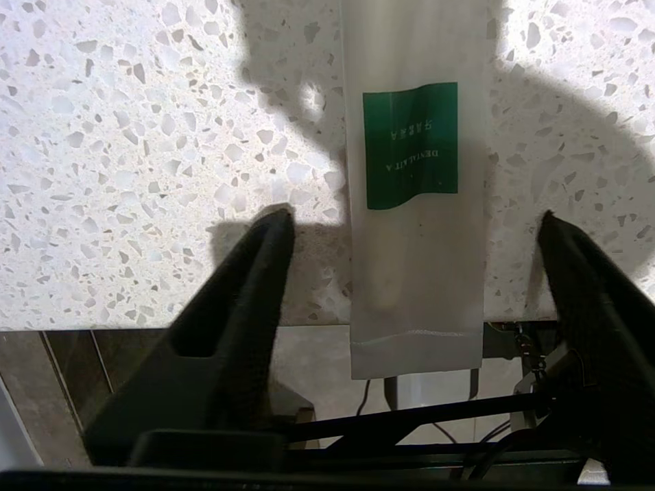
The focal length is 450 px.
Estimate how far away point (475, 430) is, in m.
0.21
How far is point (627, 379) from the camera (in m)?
0.08
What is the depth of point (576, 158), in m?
0.12
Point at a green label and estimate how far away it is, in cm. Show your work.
Position in the image: (411, 148)
Opposite edges: (409, 90), (414, 195)
Apparent size = √((414 - 409)² + (195 - 90)²) = 105 px
Physical size ≈ 2.8 cm
Distance = focal length × physical size / apparent size = 450 × 2.8 / 105 = 12.0 cm
